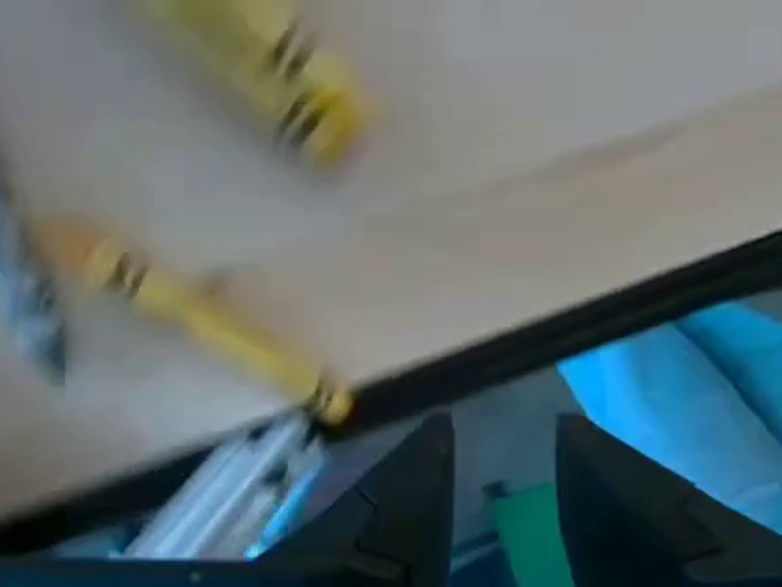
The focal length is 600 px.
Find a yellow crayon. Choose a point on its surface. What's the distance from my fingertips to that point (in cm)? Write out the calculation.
Where the fingertips would meet: pixel (510, 444), depth ≈ 11.0 cm
Yellow crayon: pixel (114, 270), depth ≈ 14.2 cm
Forward = object depth − fingertip depth = 14.2 − 11.0 = 3.2 cm
Right of the fingertips ≈ -9.1 cm
Down from the fingertips ≈ -3.5 cm
Total distance = √(forward² + right² + down²) = √(3.2² + (-9.1)² + (-3.5)²) = 10.3 cm
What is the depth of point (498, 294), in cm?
18.1
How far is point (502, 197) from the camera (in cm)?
16.1
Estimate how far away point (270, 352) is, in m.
0.170
